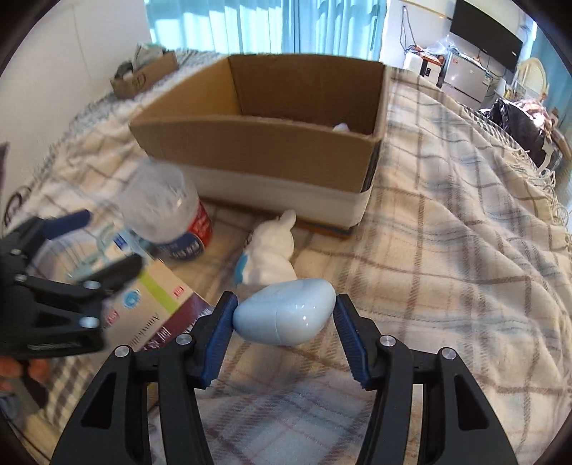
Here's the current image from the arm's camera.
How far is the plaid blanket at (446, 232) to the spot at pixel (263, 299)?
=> 18.0 cm
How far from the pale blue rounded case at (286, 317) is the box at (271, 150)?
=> 9.8 cm
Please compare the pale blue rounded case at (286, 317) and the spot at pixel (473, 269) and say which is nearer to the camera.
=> the pale blue rounded case at (286, 317)
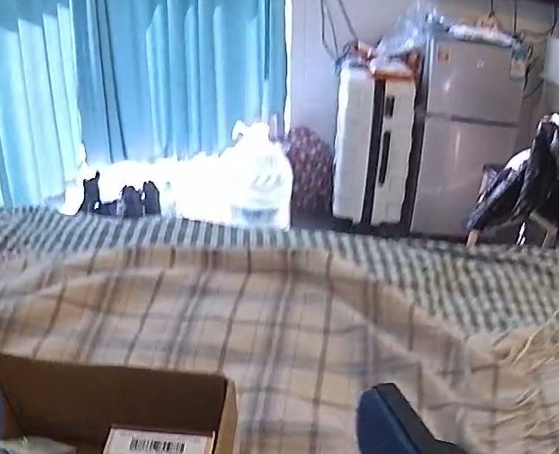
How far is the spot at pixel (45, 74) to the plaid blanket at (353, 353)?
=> 195.2 cm
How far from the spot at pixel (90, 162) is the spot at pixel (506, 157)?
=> 208.4 cm
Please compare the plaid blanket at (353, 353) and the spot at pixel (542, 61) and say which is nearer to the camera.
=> the plaid blanket at (353, 353)
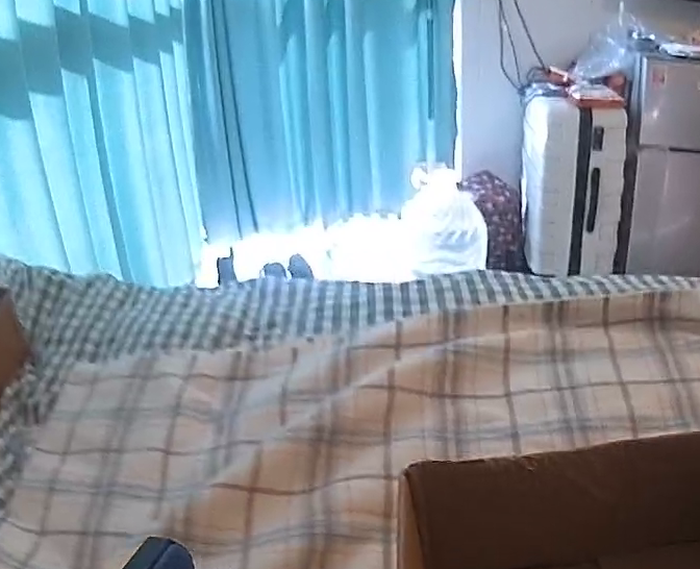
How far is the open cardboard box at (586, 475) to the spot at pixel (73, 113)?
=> 144.5 cm
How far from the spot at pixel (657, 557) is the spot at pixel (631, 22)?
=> 231.4 cm
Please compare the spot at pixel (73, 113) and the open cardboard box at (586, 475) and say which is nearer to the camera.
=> the open cardboard box at (586, 475)
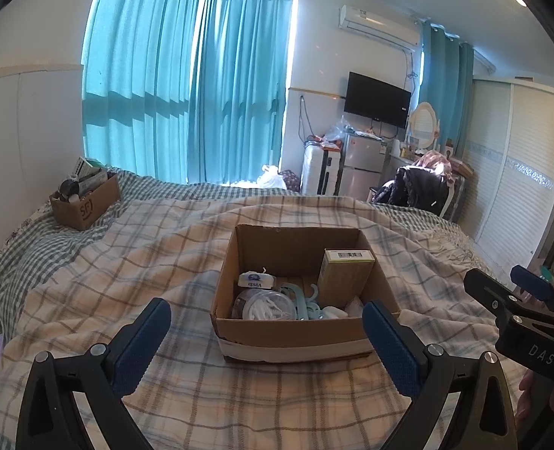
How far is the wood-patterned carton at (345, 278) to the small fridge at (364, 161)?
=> 209.5 cm
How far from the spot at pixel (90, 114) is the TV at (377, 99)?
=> 250.9 cm
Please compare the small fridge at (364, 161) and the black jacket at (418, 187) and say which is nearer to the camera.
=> the black jacket
